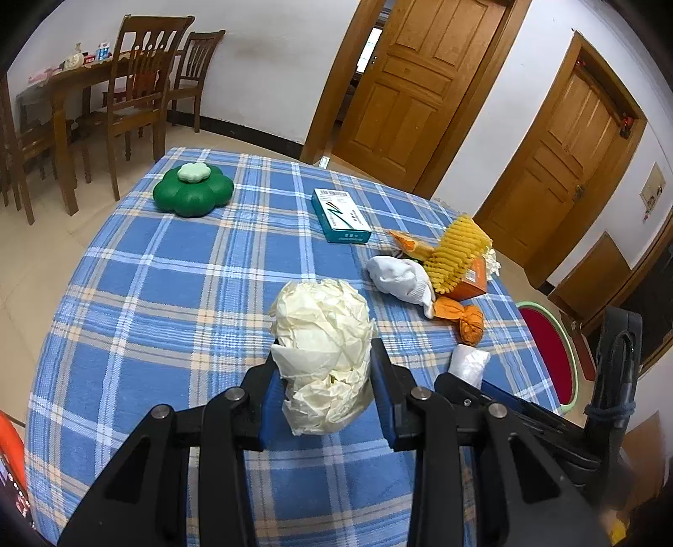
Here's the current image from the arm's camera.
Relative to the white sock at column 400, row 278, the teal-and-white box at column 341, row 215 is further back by 7.6 cm.
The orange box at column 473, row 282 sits 24.5 cm from the camera.
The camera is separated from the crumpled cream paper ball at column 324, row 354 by 9.6 cm.
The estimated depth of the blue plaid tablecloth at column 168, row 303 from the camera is 17.3 cm.
